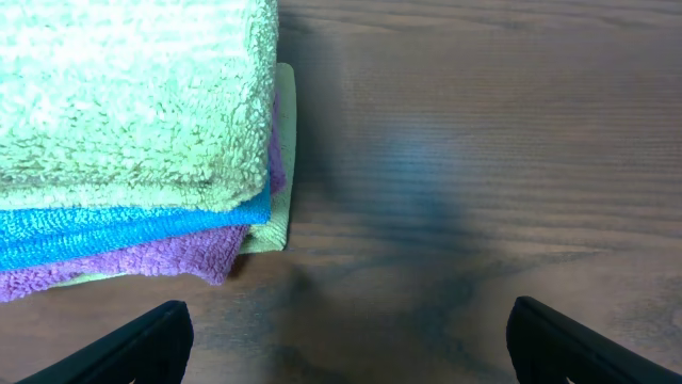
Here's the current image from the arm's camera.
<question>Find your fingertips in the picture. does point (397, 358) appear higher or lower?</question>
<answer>Lower.</answer>
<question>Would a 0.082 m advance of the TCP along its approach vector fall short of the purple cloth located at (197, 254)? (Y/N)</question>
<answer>N.</answer>
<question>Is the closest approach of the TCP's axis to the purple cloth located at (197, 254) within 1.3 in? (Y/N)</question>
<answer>N.</answer>
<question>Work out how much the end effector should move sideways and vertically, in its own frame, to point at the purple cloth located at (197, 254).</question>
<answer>Left: 0.065 m, down: 0.022 m.</answer>
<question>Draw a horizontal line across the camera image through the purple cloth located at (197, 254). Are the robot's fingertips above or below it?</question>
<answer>Below.</answer>
